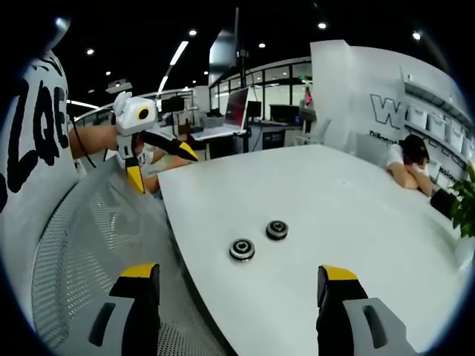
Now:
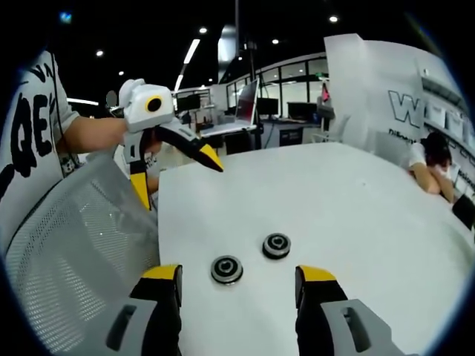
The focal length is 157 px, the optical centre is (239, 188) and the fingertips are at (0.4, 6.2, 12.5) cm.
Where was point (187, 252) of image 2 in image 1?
[201, 236]
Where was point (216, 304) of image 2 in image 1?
[234, 279]
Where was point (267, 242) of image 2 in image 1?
[270, 226]
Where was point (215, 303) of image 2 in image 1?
[233, 279]
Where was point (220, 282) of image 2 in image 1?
[237, 258]
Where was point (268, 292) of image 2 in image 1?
[276, 264]
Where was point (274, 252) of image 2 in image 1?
[276, 234]
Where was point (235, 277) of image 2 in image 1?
[250, 254]
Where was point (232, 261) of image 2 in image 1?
[247, 242]
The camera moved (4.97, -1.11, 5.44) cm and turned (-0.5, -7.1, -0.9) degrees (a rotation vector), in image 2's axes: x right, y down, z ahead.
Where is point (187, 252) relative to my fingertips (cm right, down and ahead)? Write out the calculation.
In image 1: (201, 236)
Lens distortion: too large to triangulate
Depth ~ 23.3 cm
Right of the camera ~ -8.5 cm
Down from the camera ~ 10.5 cm
From the fingertips = (right, down, depth) - fingertips = (-8.5, 10.5, 23.3) - (0.4, 6.2, 12.5) = (-8.9, 4.3, 10.8) cm
Is that point where the fingertips would close? no
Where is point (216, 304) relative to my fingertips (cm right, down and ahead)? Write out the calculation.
In image 1: (234, 279)
Lens distortion: too large to triangulate
Depth ~ 15.6 cm
Right of the camera ~ -2.8 cm
Down from the camera ~ 14.5 cm
From the fingertips = (right, down, depth) - fingertips = (-2.8, 14.5, 15.6) - (0.4, 6.2, 12.5) = (-3.2, 8.3, 3.1) cm
Is that point where the fingertips would close? no
